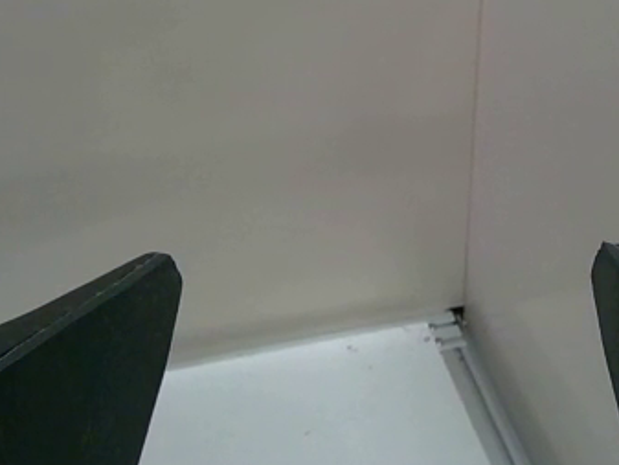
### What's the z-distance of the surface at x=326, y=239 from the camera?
90.0 cm

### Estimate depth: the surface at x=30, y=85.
73.6 cm

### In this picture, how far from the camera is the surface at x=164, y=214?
84.3 cm

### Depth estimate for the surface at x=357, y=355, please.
93.9 cm

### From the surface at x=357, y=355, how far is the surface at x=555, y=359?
28.4 cm

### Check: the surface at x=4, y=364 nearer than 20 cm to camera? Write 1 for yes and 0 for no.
1

